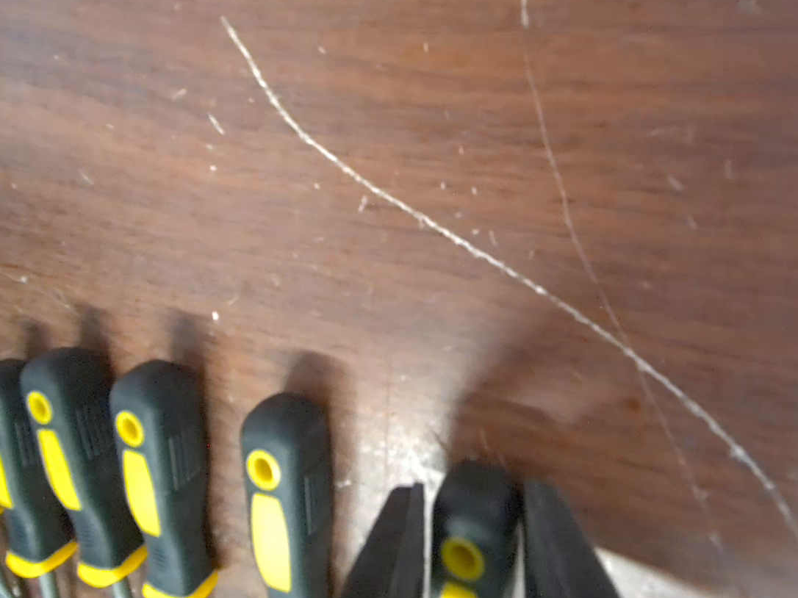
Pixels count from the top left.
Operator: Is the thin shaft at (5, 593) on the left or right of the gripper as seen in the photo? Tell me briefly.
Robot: Going by the photo, left.
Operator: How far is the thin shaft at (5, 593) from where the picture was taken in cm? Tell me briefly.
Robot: It's roughly 16.9 centimeters from the lens.
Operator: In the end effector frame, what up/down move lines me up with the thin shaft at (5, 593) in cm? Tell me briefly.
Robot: Move 9.0 centimeters down.
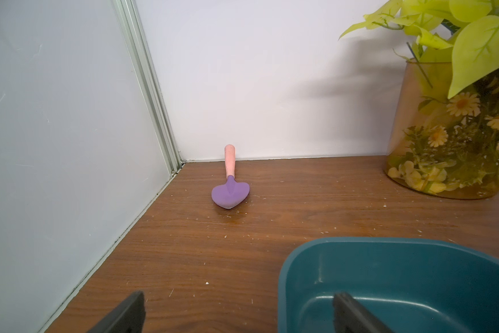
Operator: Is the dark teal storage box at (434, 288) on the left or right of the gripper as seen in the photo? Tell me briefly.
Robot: Going by the photo, right.
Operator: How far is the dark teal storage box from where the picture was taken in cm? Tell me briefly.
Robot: It's roughly 17.0 centimeters from the lens.
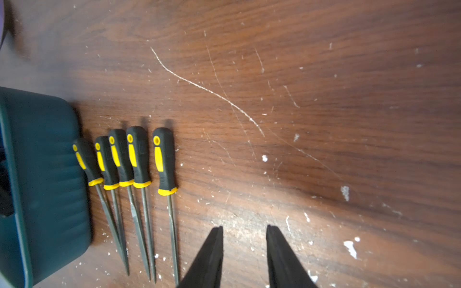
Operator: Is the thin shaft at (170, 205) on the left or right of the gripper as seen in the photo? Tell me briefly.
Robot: Going by the photo, left.
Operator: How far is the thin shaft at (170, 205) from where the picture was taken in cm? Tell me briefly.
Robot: It's roughly 17.0 centimeters from the lens.
